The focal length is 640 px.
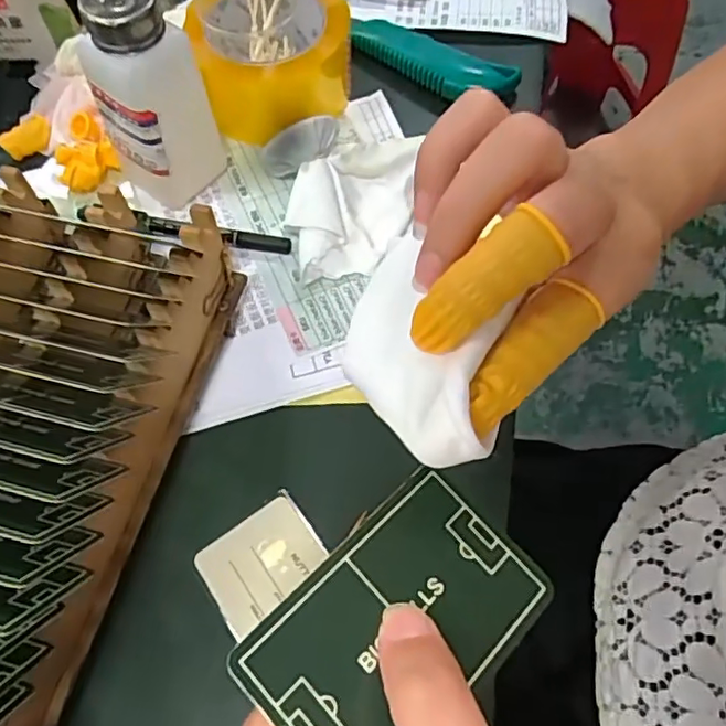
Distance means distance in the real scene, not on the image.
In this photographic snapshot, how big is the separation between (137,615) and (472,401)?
0.21 metres

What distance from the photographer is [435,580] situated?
19.0 cm

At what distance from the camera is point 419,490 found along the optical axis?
7.89 inches

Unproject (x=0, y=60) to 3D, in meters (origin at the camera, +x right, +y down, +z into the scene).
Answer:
(-0.265, -0.220, 0.450)

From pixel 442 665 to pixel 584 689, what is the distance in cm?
33.0

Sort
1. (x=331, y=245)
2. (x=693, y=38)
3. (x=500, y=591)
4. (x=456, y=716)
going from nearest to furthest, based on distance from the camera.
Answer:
(x=456, y=716) → (x=500, y=591) → (x=331, y=245) → (x=693, y=38)

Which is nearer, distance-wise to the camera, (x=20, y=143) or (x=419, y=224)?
(x=419, y=224)

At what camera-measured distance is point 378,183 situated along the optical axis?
1.355 ft

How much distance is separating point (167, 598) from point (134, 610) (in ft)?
0.05

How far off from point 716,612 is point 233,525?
0.26 meters

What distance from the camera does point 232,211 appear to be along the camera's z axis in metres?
0.41

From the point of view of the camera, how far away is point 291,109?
427 mm

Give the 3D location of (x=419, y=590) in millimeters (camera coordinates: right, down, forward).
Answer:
(15, 66, 188)

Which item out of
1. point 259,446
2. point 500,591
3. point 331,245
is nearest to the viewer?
point 500,591

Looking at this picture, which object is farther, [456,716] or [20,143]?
[20,143]

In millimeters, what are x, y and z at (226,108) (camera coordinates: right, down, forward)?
(-92, -169, 418)

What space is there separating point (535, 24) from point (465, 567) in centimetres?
44.0

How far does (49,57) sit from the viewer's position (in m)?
0.45

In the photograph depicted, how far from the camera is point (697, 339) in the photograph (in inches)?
48.06

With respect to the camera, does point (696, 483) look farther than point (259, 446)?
Yes

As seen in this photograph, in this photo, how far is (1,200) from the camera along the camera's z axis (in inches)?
12.66

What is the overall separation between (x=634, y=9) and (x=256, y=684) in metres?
1.11

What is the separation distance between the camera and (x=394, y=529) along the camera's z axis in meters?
0.19
